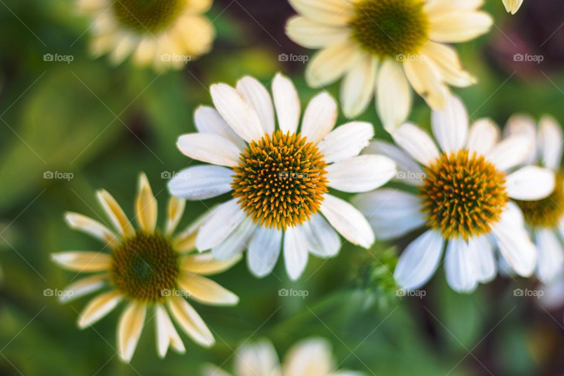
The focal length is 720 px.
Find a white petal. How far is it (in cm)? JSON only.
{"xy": [390, 212], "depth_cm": 25.9}
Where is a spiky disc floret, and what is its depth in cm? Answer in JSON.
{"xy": [281, 180], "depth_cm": 23.8}
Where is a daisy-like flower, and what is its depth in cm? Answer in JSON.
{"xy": [278, 174], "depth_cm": 23.7}
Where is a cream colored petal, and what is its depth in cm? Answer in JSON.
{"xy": [207, 264], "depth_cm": 24.9}
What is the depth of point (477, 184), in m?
0.26
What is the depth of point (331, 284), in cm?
30.7
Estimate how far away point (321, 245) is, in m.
0.24
